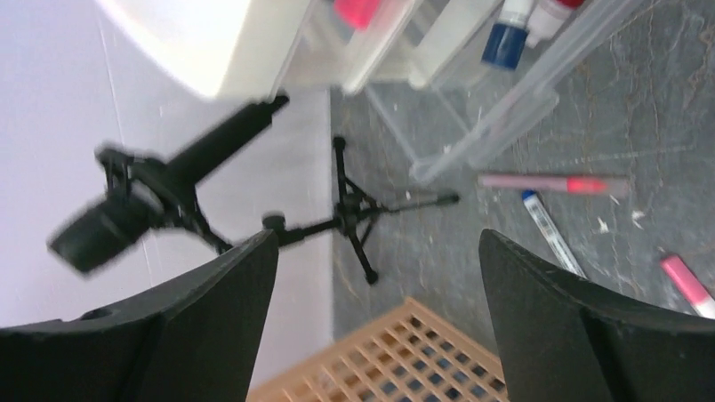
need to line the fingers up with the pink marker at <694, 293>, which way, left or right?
right
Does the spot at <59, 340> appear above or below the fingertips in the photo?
below
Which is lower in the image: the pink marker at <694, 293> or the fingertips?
the pink marker at <694, 293>
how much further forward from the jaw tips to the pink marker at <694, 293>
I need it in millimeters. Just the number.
21
